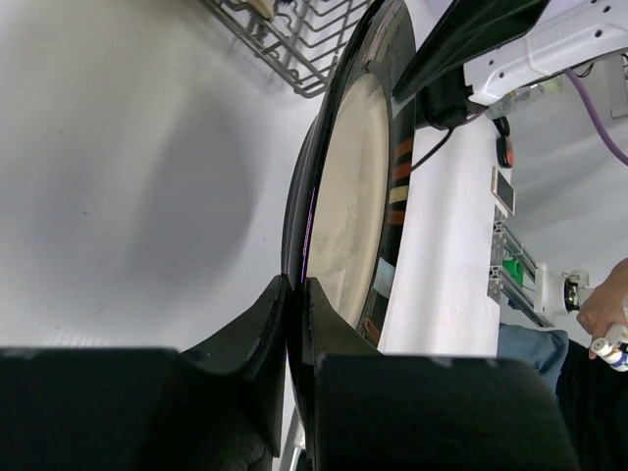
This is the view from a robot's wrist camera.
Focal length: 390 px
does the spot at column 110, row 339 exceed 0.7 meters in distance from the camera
Nope
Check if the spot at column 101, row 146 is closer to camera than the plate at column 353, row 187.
Nope
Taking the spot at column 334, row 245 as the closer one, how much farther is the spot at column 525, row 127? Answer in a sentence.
That's about 0.92 meters.
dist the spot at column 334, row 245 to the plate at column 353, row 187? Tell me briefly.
Close to 0.03 meters.
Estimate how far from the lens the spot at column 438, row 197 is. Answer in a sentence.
I'd say 0.73 meters.
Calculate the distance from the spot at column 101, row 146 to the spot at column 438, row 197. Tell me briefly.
About 0.59 meters.
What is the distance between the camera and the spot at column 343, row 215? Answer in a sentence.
The depth is 0.21 meters.
